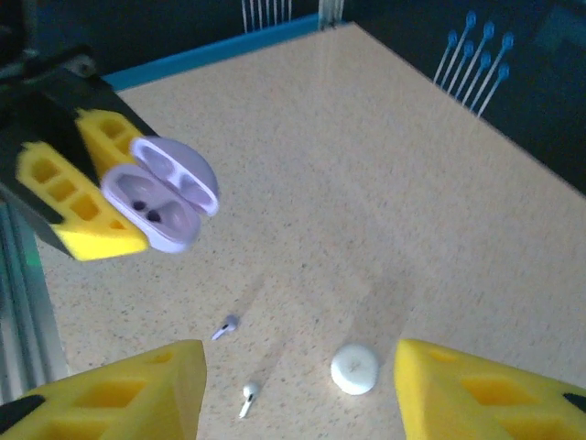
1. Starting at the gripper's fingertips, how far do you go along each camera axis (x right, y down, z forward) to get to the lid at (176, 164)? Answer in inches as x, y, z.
(-2.1, -2.4, 2.6)
